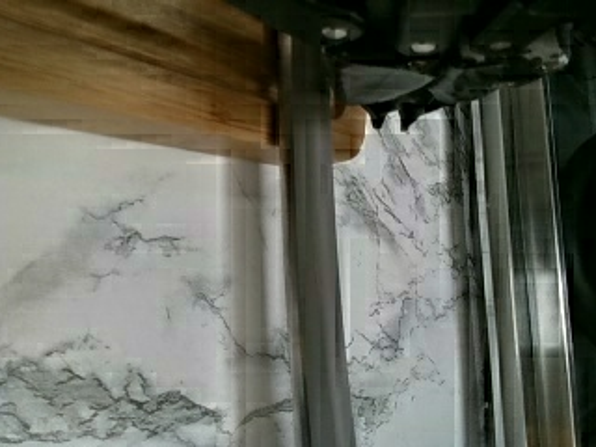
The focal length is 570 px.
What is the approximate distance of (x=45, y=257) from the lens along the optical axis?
0.141 m

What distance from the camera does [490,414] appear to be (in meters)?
0.322

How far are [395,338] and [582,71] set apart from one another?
13.20 inches

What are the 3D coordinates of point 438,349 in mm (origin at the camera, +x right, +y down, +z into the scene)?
(73, 65, 301)

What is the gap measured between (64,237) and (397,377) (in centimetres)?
17.4

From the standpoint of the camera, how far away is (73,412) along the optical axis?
142mm

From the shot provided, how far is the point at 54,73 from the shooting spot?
4.99 inches

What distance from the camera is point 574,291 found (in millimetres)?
336

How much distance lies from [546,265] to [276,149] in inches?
7.57

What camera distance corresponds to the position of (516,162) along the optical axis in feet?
1.040

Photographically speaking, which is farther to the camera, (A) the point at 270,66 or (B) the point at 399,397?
(B) the point at 399,397

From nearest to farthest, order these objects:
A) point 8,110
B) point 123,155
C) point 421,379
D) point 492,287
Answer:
point 8,110 → point 123,155 → point 421,379 → point 492,287

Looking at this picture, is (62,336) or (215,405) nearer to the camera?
(62,336)

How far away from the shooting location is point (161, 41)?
0.151 meters

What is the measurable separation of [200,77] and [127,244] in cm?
5.1

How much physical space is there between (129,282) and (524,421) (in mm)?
235

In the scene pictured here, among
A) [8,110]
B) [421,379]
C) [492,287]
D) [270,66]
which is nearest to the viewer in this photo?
[8,110]

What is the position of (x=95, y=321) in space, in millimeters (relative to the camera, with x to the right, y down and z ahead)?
(-53, 25, 150)

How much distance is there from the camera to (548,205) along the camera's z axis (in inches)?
12.29

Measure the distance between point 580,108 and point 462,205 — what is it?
0.192m

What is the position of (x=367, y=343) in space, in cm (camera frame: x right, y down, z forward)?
(3.0, 5.2, 25.0)

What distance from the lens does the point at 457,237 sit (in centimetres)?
33.3

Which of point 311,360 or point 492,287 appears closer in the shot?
point 311,360
